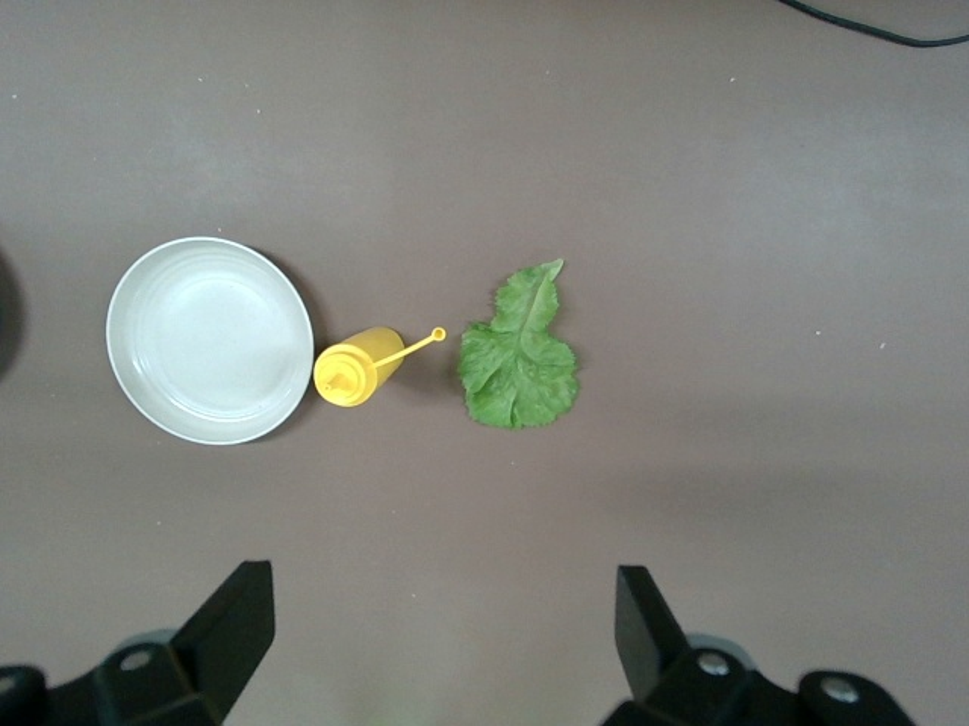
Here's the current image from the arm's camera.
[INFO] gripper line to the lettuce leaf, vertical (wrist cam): 0.03 m up
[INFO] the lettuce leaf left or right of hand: right
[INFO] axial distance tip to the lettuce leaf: 0.40 m
